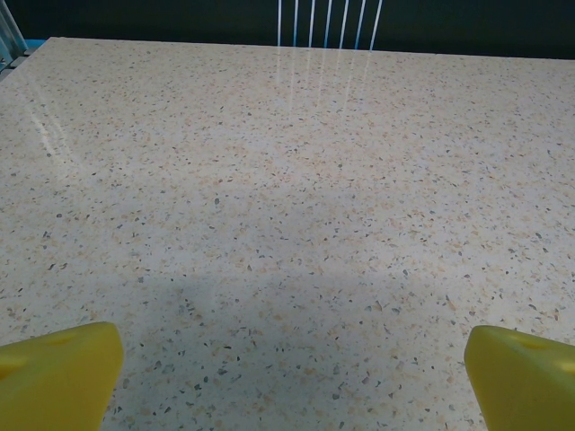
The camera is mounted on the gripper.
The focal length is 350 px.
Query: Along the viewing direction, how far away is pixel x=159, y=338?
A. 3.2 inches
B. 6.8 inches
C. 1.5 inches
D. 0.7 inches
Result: B
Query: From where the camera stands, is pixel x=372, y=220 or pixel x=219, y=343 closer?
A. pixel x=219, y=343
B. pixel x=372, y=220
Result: A
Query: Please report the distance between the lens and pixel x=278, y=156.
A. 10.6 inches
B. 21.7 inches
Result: A
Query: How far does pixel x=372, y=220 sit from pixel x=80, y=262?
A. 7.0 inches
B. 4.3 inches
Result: A
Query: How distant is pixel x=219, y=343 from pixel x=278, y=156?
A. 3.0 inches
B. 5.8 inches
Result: B
